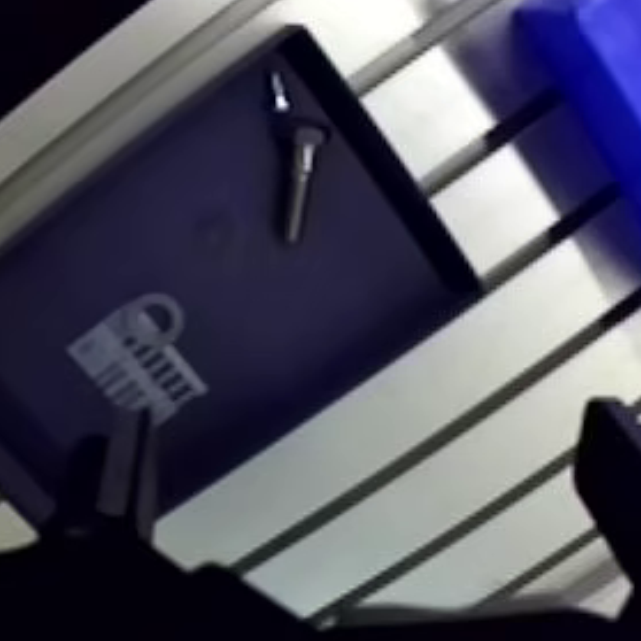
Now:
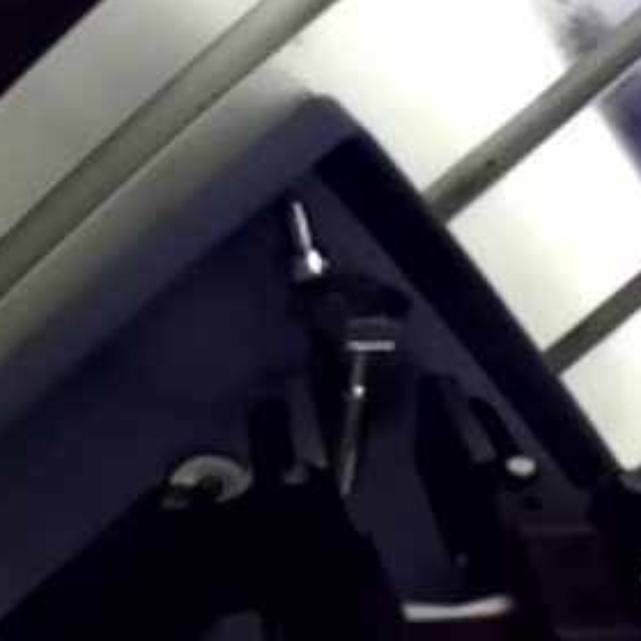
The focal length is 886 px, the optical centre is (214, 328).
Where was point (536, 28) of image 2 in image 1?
[404, 2]
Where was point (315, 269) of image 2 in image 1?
[282, 106]
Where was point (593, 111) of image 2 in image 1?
[440, 48]
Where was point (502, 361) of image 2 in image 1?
[382, 171]
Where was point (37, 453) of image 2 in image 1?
[124, 208]
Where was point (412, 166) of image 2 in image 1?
[339, 61]
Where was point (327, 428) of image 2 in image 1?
[283, 200]
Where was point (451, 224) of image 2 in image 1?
[362, 98]
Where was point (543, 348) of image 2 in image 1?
[416, 176]
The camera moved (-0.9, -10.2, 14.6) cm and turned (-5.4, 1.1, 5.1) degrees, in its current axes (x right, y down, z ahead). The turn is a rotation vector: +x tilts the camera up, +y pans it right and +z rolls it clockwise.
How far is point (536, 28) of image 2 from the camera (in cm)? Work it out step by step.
Same point in image 1: (404, 2)
Lens distortion: too large to triangulate
Estimated depth ≈ 15.9 cm
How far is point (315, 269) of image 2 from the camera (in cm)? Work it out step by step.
Same point in image 1: (282, 106)
Lens distortion: small
With the camera's turn undone = (282, 106) rotated by (5.4, -1.1, -5.1) degrees = (242, 11)
Shift in y = 11 − 269 = -258 px
Pixels from centre = 11 − 328 = -317 px
Depth = (focal length × move down − pixels from centre × move ahead) ÷ shift = (886 × (-10.2) − (-317) × 14.6) ÷ (-258) = (-9037.2 − (-4628.2)) ÷ (-258) = -4409 ÷ (-258) = 17.1 cm
